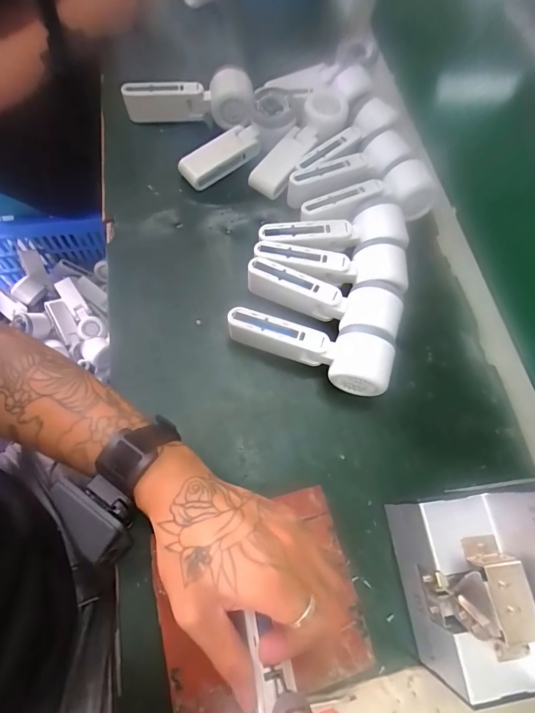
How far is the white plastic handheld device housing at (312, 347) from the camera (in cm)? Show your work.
Edge pixels: (228, 333), (393, 367)
True size ≈ 16.7 cm
Apparent size = √((393 - 228)² + (367 - 333)²) = 168 px
Focal length ≈ 380 px
Distance from the camera = focal length · true size / apparent size = 380 · 16.7 / 168 = 37.8 cm
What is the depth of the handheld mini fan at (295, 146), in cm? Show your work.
Edge pixels: (342, 94), (251, 187)
True size ≈ 16.5 cm
Apparent size = √((342 - 251)² + (187 - 94)²) = 130 px
Distance from the camera = focal length · true size / apparent size = 380 · 16.5 / 130 = 48.2 cm
